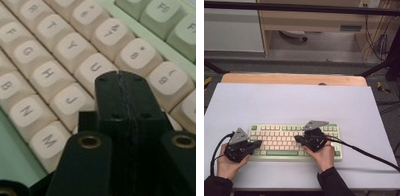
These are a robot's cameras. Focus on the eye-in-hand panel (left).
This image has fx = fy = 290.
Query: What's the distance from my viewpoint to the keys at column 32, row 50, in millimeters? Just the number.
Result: 149
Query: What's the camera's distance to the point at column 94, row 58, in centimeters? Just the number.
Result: 14.0
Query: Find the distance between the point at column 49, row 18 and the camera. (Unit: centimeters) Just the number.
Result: 15.6
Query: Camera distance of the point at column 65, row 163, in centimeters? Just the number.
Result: 6.2
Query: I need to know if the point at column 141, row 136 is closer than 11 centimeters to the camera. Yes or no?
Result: Yes
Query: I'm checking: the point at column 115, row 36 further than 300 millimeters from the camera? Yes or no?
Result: No
